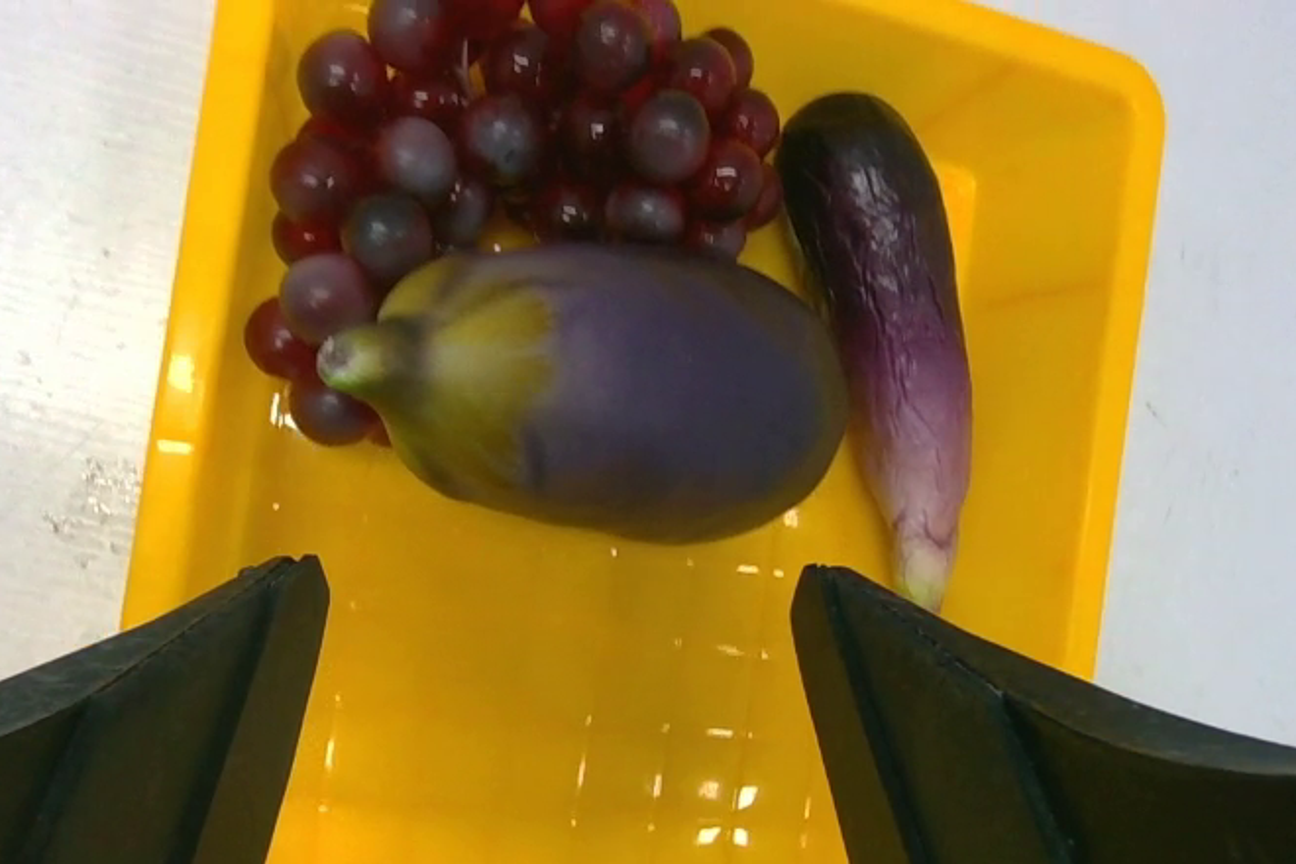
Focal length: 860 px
**Rebuilding this photo as paper cutout layers, should the slim eggplant near (886, 275) be placed behind the fat eggplant near (631, 393)?**
Yes

**From the viewpoint of someone facing the lens, which side is the grapes near (515, 118) on when compared to the slim eggplant near (886, 275), right or left?**
Right

**Using pixel coordinates with the origin at the top-left corner, does the slim eggplant near (886, 275) have a smaller x value than the grapes near (515, 118)?**
No

